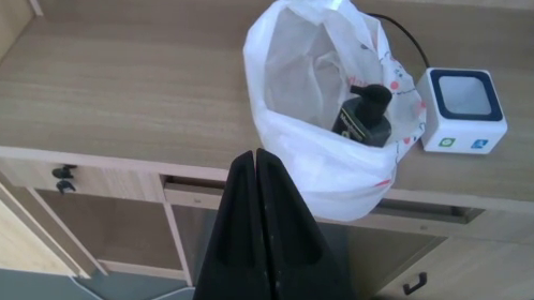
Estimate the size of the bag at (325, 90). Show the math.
Actual size ≈ 32.4 cm
Edges: (275, 3), (384, 193)
Size in pixels = √((384 − 275)² + (193 − 3)²) = 219 px
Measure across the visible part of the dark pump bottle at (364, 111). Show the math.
Actual size ≈ 5.5 cm
Edges: (344, 103), (388, 121)
Size in pixels = √((388 − 344)² + (121 − 103)²) = 48 px
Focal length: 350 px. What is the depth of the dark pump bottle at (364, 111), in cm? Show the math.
Distance from the camera = focal length × actual size ÷ size in pixels = 350 × 5.5 ÷ 48 = 40.1 cm
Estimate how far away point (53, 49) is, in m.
0.633
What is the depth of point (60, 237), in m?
0.869
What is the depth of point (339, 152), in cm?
40.3
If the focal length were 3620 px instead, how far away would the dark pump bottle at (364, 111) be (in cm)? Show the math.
Distance from the camera = focal length × actual size ÷ size in pixels = 3620 × 5.5 ÷ 48 = 414.8 cm
